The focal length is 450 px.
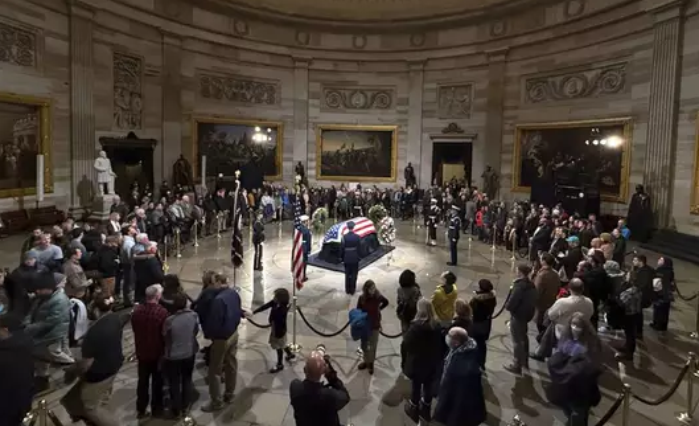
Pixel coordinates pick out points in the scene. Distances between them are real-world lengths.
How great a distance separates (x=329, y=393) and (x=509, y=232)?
12.4 meters

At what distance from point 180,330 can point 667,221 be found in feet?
52.0

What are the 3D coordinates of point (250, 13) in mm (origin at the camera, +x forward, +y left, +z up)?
(22568, 4985, 10011)

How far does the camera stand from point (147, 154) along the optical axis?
1937cm

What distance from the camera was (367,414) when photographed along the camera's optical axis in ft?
19.0

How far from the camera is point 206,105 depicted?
72.4 ft

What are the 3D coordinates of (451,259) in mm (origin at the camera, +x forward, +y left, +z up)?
(13142, -2962, -1361)

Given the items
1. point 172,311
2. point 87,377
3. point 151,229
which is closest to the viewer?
point 87,377

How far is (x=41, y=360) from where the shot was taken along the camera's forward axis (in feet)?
19.9

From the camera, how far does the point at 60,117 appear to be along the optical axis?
52.0 ft

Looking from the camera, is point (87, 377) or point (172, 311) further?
point (172, 311)

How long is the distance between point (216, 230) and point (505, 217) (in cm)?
1063

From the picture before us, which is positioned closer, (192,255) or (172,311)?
(172,311)

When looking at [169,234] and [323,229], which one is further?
[323,229]

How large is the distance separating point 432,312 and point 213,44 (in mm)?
20466

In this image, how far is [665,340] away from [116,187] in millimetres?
18432

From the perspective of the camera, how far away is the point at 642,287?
7.71m

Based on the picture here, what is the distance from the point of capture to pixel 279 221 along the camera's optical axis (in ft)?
65.0

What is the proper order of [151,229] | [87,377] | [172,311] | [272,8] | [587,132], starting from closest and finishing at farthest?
[87,377]
[172,311]
[151,229]
[587,132]
[272,8]

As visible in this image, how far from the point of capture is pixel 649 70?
15.5 metres

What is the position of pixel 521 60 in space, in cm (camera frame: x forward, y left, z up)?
(2085, -802, 713)

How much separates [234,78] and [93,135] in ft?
26.6

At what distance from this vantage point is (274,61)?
2393 centimetres
